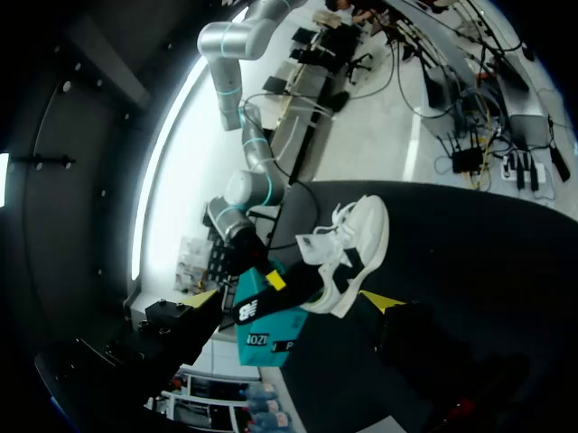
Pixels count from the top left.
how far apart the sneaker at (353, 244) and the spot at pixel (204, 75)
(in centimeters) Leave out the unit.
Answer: 384.6
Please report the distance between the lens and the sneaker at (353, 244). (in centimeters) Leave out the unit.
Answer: 35.1
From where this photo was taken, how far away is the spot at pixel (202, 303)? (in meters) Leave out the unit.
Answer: 0.084
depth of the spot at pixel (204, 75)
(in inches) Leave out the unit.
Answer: 97.3
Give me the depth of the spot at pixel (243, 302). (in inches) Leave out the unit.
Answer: 15.9
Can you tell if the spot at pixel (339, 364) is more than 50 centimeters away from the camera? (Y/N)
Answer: N
